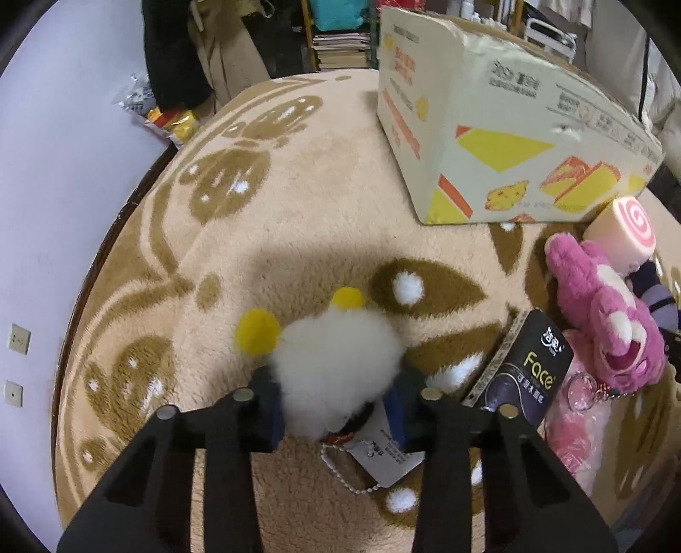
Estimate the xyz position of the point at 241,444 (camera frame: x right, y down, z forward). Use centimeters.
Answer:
(-2.5, 4.4, 5.5)

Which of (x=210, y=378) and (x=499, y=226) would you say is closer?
(x=210, y=378)

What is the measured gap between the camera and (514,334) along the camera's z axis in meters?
0.112

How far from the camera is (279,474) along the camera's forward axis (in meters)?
0.104

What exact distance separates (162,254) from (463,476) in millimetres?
225

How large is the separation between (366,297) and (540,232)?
5.57 inches

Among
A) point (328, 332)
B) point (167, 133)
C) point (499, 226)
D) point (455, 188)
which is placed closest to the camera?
point (328, 332)

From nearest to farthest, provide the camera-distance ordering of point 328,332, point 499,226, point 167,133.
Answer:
point 328,332
point 499,226
point 167,133

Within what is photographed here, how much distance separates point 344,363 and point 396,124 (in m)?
0.154

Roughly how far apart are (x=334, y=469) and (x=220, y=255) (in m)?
0.145

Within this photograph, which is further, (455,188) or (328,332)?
(455,188)

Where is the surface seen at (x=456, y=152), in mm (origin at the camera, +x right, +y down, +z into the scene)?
(53, -55, 98)

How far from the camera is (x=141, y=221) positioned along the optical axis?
0.205m

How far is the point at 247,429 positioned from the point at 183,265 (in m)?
0.145

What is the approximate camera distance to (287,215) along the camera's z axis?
0.540 feet

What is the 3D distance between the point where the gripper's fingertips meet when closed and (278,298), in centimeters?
4.0

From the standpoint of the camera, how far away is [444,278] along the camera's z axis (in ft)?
0.452

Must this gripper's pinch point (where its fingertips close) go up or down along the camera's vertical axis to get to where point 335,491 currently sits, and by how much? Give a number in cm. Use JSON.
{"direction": "down", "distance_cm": 7.4}

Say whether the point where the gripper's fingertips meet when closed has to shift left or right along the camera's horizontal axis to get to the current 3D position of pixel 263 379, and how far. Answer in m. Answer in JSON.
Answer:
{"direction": "left", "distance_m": 0.026}

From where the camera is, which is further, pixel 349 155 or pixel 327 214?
pixel 349 155

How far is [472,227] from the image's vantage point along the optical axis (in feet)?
0.488

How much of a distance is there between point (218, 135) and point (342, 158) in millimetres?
175

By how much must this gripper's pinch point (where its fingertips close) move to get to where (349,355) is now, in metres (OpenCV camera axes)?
(0.005, -0.008, -0.045)

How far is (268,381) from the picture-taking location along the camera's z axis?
8.5cm

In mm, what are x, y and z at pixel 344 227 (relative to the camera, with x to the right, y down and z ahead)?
(4, -30, 155)

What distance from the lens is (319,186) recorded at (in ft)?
0.564

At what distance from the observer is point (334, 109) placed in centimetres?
22.8
